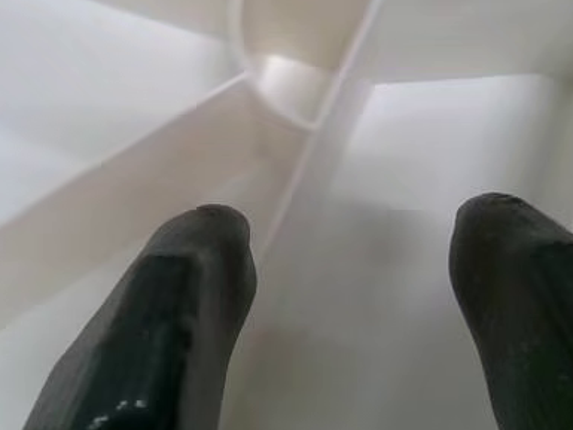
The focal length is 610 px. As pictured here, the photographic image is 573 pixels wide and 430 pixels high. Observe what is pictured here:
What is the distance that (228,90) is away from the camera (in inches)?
5.49

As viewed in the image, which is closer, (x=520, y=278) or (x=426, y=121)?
(x=520, y=278)

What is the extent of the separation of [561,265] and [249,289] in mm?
49

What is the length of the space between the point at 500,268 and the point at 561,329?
1.8 cm

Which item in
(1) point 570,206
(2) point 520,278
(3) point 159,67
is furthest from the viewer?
(3) point 159,67

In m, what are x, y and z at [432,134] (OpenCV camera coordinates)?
(0.036, -0.020, 0.151)

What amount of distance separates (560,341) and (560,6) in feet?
0.323

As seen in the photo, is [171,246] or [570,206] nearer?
[171,246]

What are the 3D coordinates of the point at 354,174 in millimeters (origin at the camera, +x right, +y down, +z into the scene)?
(17, -10, 147)

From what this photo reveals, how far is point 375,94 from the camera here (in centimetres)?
15.8

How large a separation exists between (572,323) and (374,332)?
0.217 ft

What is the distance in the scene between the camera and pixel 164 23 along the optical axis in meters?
0.172

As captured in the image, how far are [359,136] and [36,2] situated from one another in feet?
0.347

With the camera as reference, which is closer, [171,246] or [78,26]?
[171,246]

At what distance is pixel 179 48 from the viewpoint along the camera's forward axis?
0.169 m

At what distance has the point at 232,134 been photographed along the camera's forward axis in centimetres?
14.6

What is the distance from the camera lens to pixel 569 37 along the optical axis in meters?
0.141

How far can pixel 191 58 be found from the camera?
16.7cm

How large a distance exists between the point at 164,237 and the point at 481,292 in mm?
46

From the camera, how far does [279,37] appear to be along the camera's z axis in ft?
0.522

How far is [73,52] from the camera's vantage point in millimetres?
171

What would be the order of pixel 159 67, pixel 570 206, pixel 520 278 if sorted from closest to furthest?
pixel 520 278
pixel 570 206
pixel 159 67

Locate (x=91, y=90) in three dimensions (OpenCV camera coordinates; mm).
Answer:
(-53, -34, 165)
